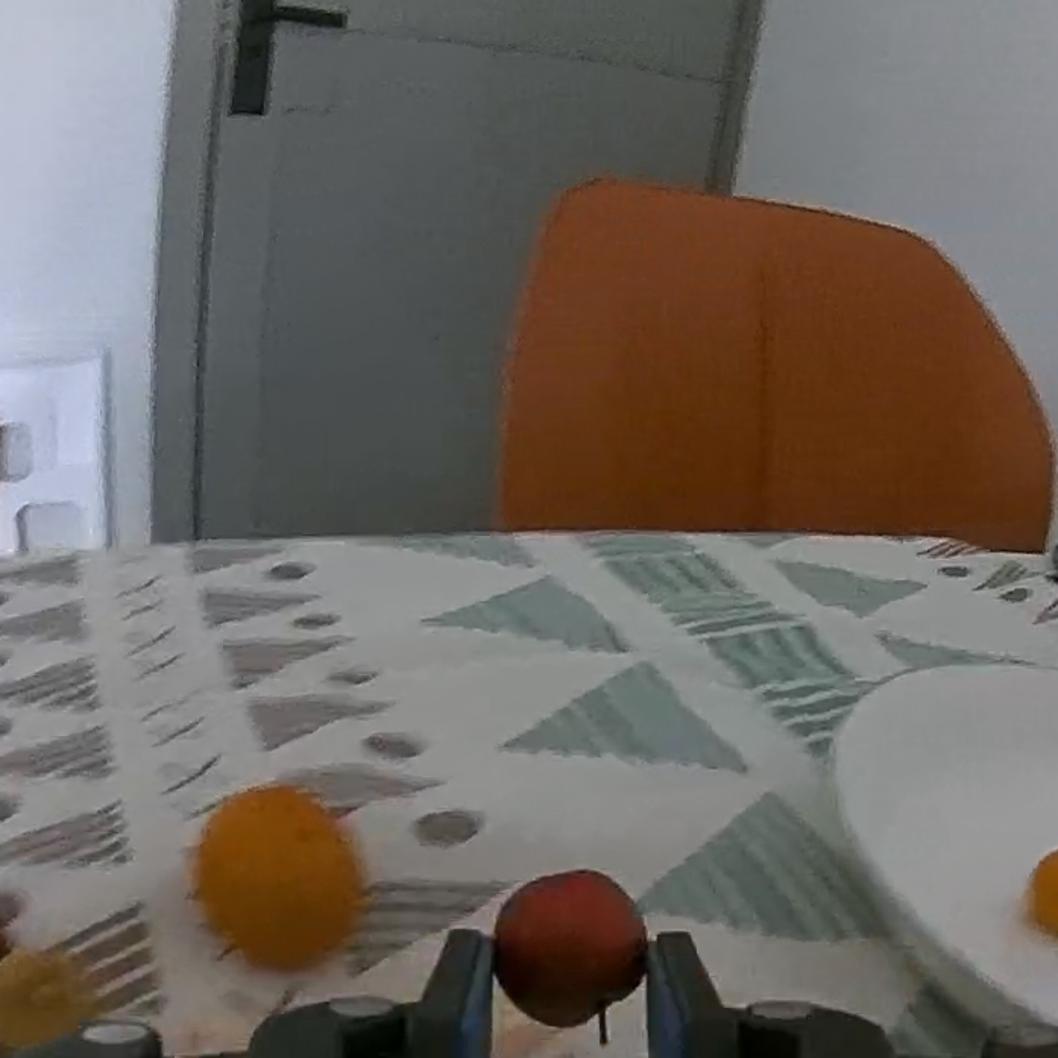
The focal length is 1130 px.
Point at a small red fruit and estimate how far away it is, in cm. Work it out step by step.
Position in the image: (566, 935)
Edge pixels: (535, 880), (600, 1011)
Size in the image = √((600 − 535)² + (1011 − 880)²) = 146 px
Physical size ≈ 2.1 cm
Depth = focal length × physical size / size in the image = 1130 × 2.1 / 146 = 16.3 cm
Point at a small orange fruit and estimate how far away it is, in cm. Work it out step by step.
Position in the image: (280, 881)
Edge pixels: (232, 798), (323, 957)
Size in the image = √((323 − 232)² + (957 − 798)²) = 183 px
Physical size ≈ 4.4 cm
Depth = focal length × physical size / size in the image = 1130 × 4.4 / 183 = 27.2 cm
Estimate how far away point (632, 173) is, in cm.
164.0
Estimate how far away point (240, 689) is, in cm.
36.8
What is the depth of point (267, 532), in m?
1.702
